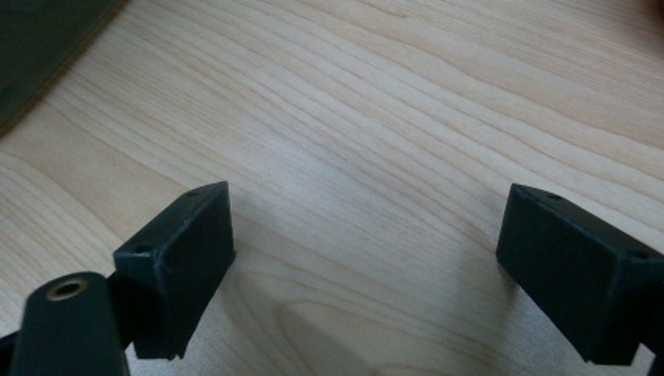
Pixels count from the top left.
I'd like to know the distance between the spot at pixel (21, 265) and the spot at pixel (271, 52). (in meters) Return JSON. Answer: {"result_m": 0.111}
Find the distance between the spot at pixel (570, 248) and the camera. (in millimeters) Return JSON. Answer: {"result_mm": 68}
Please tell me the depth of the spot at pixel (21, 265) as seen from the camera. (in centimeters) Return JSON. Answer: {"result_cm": 10.0}
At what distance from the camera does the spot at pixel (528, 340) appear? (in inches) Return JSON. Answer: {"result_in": 3.5}
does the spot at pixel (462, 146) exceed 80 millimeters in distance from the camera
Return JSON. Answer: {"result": true}
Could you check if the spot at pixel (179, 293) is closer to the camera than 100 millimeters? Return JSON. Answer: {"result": true}
